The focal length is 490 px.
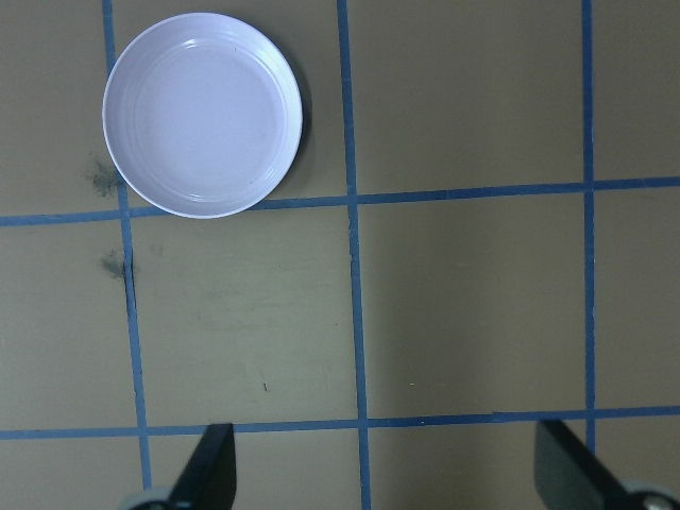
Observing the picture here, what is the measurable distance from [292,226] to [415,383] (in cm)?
21.2

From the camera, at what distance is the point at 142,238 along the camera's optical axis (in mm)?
522

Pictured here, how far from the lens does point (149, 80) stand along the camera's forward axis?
500 millimetres

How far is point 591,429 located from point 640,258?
188mm

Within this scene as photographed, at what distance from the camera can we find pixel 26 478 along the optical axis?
550 millimetres

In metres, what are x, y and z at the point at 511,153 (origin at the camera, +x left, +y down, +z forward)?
(-0.169, -0.100, 0.501)

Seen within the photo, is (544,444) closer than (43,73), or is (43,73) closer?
(544,444)

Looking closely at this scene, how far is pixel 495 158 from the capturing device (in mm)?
502

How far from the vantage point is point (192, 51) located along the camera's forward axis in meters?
0.498

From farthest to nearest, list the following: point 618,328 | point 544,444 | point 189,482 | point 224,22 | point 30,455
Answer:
point 30,455 > point 618,328 > point 224,22 > point 544,444 > point 189,482

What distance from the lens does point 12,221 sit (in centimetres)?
52.6

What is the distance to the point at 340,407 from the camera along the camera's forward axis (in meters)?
0.529

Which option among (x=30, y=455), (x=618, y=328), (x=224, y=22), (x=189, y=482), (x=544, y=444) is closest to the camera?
(x=189, y=482)

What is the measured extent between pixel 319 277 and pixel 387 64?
23.0cm

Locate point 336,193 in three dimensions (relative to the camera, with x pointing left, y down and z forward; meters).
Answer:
(0.010, -0.060, 0.511)

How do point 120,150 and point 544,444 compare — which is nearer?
point 544,444

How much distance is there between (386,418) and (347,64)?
373 mm

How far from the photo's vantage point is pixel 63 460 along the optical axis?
546 mm

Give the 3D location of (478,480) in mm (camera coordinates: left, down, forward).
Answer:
(-144, 248, 531)

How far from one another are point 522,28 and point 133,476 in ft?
2.071

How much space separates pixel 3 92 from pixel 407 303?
0.481 m

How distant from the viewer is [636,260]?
50.5 cm

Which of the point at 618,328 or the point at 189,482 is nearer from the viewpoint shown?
the point at 189,482
